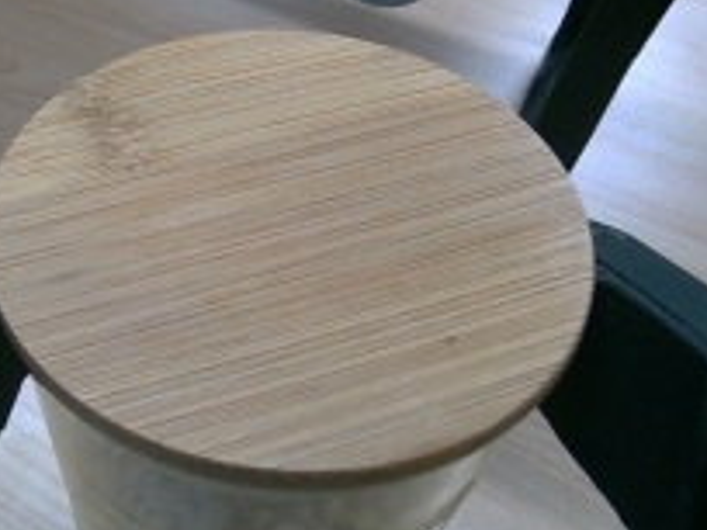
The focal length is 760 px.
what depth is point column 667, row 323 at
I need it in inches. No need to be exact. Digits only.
3
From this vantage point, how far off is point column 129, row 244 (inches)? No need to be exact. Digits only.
3
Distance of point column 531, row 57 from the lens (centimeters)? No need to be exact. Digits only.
42
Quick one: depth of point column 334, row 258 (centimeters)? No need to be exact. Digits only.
8
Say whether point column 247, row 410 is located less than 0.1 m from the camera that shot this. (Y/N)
Y.
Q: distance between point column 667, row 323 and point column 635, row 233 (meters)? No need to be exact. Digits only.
0.30
